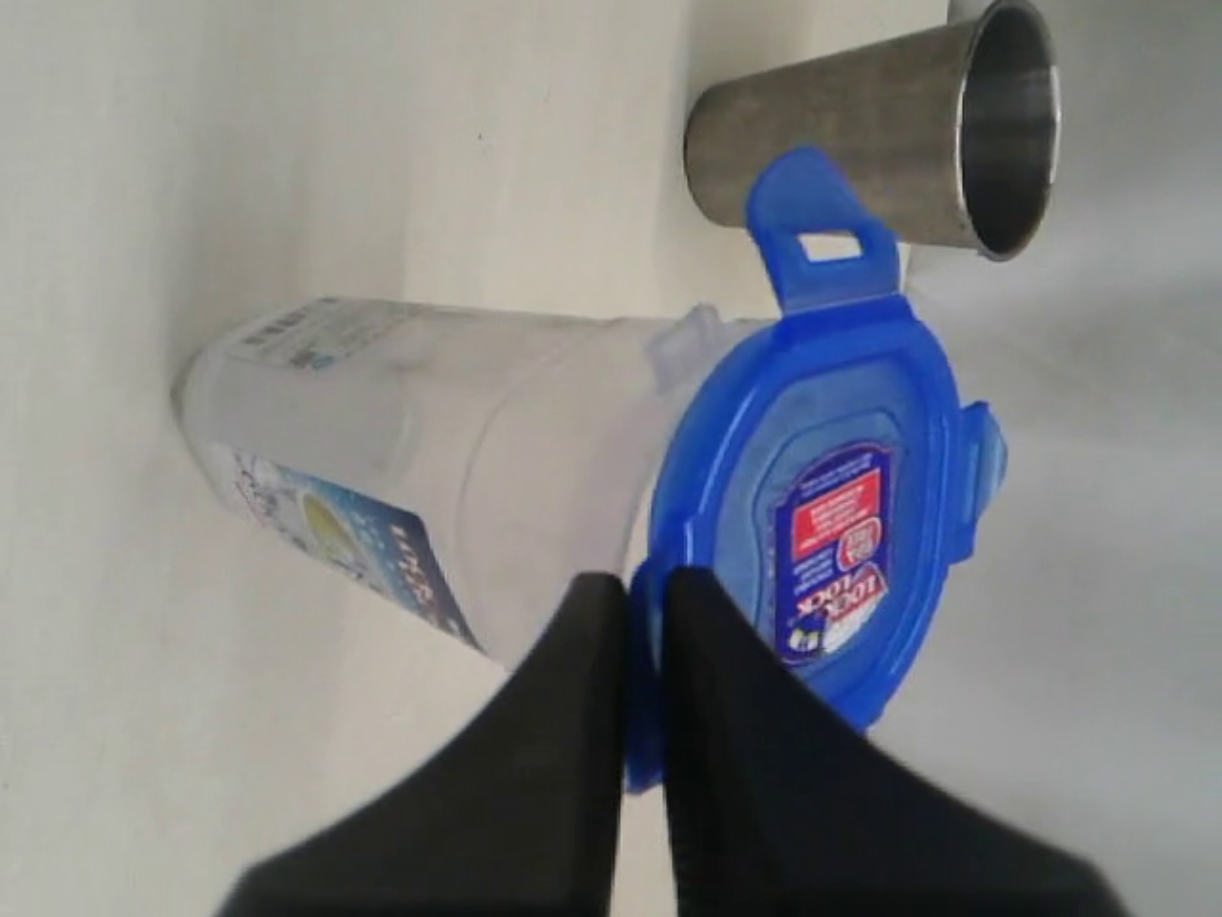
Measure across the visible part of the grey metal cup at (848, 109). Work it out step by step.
Real size ≈ 14.3 cm
Endpoints: (706, 91), (1058, 136)
Size in the image = sqrt((1058 - 706)^2 + (136 - 91)^2) = 355 px
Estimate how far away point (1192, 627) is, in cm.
46.7
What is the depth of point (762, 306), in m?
0.468
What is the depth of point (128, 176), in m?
0.245
